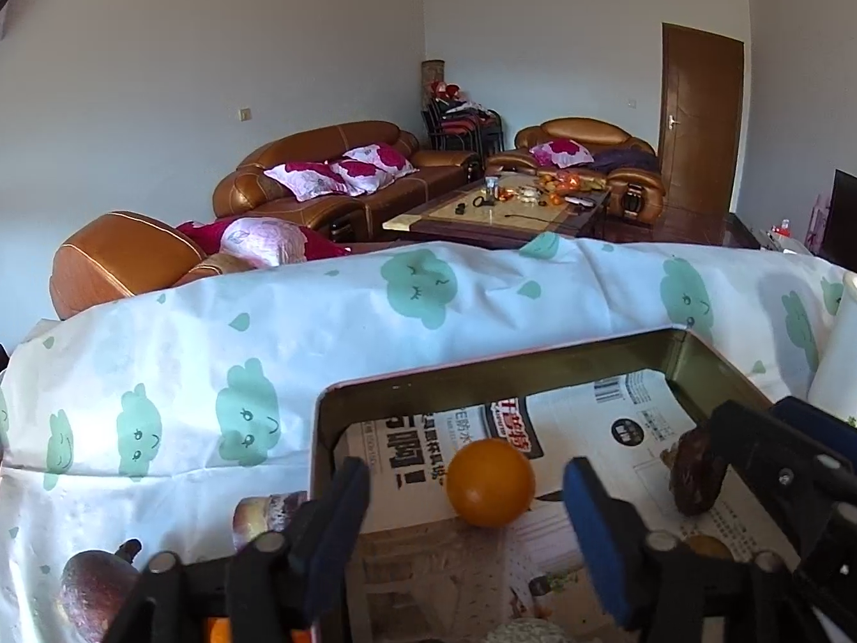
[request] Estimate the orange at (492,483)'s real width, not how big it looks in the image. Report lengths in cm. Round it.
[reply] around 3 centimetres
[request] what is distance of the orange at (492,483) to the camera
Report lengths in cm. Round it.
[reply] around 14 centimetres
